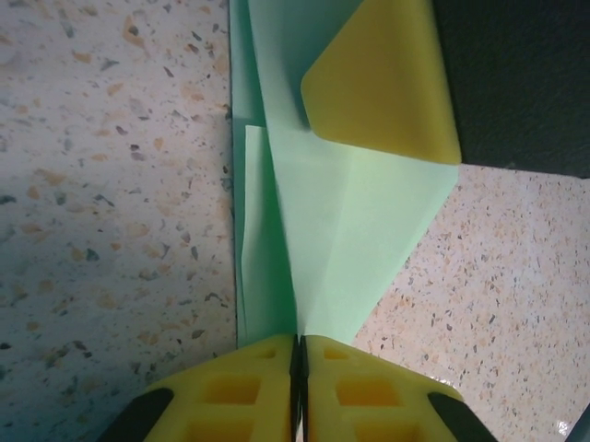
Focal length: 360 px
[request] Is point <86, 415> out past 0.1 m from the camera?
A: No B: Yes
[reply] A
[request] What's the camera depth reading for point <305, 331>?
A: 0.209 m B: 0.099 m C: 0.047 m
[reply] B
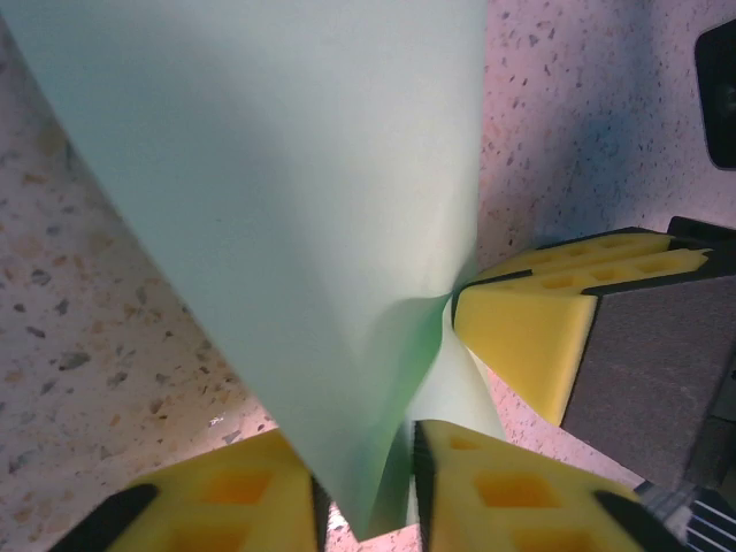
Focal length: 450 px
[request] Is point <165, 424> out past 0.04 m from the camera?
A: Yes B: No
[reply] A
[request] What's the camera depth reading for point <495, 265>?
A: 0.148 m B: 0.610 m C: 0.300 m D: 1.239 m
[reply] A
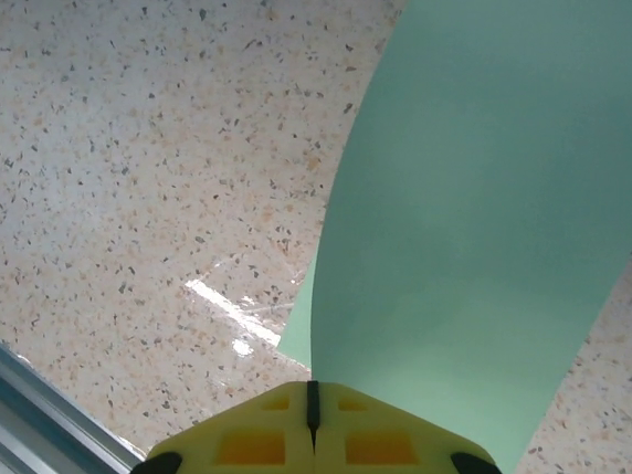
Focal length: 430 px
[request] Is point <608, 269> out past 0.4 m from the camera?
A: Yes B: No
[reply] B
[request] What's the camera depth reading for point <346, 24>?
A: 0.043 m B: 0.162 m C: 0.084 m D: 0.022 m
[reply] B
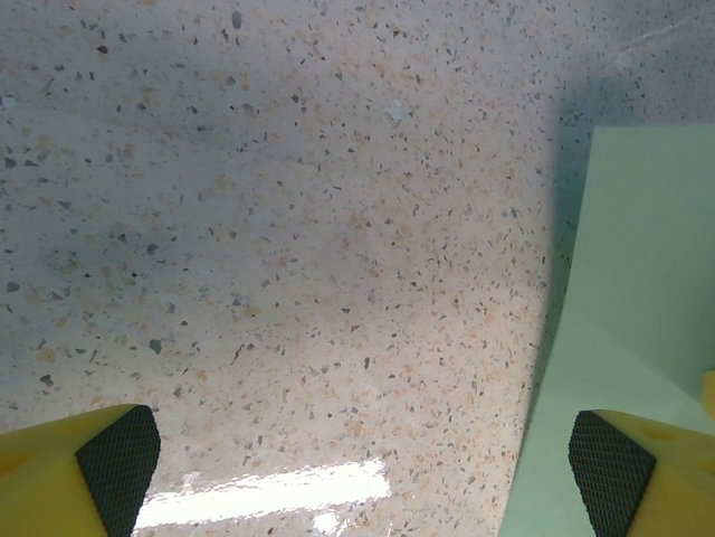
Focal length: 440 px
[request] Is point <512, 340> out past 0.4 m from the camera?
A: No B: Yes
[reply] A
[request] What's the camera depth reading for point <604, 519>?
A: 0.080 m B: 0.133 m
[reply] A
